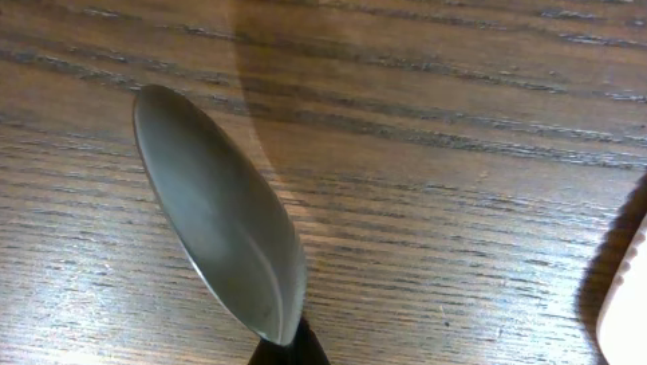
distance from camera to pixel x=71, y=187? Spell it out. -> Eight centimetres.
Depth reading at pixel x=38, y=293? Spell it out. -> Nine centimetres.
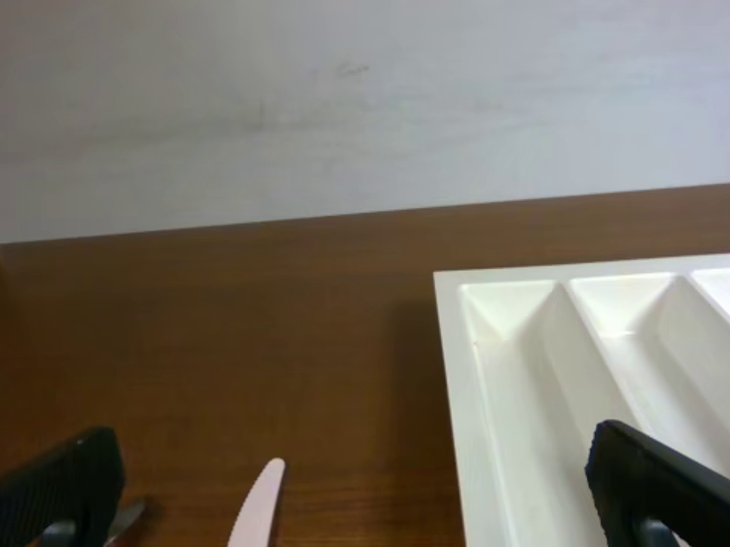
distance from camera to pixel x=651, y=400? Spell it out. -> Thirty-one centimetres.
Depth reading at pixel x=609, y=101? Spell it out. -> Fifty-five centimetres.
